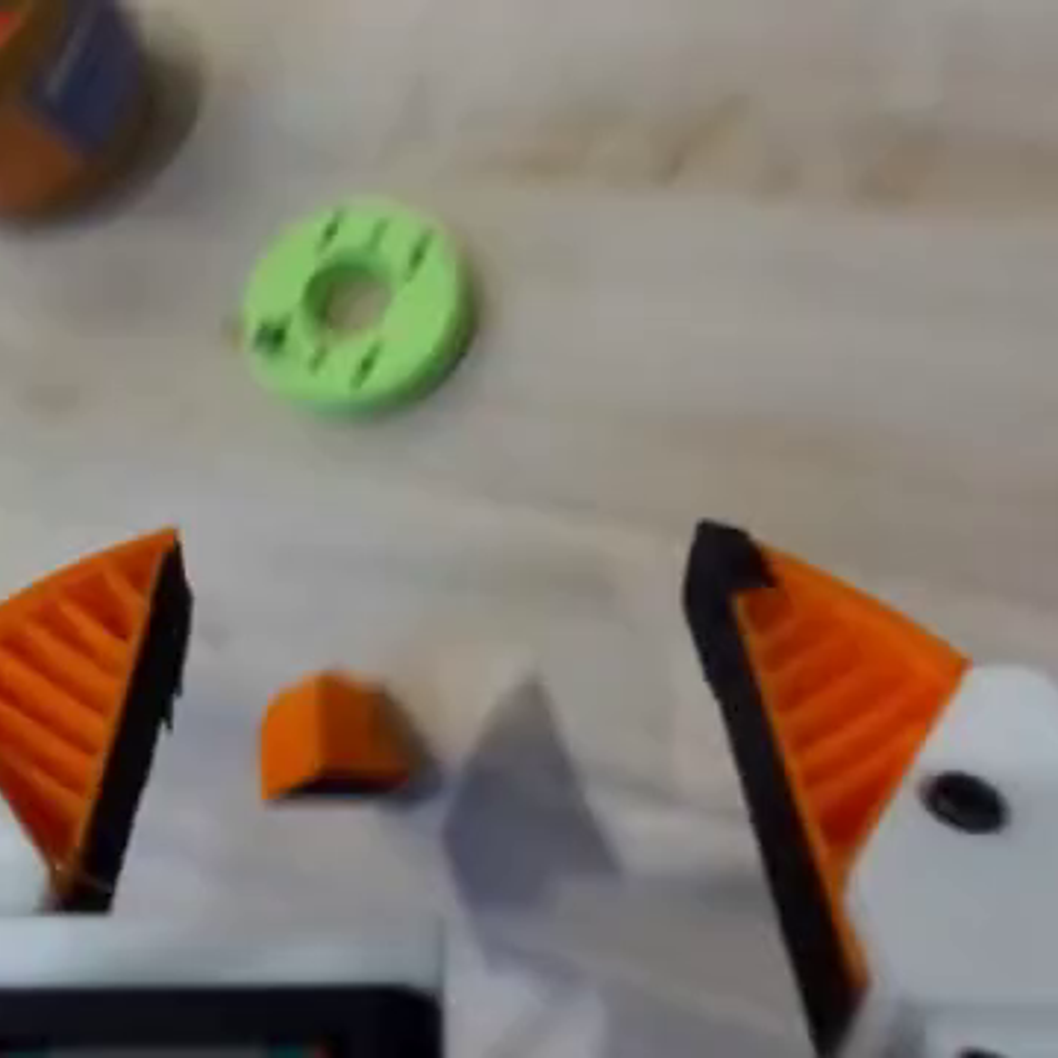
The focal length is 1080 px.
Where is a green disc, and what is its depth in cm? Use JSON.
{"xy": [365, 254], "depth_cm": 41.4}
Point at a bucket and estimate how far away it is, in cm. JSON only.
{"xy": [19, 130], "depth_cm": 42.1}
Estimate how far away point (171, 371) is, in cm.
44.4
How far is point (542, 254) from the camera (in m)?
0.414
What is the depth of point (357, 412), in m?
0.414
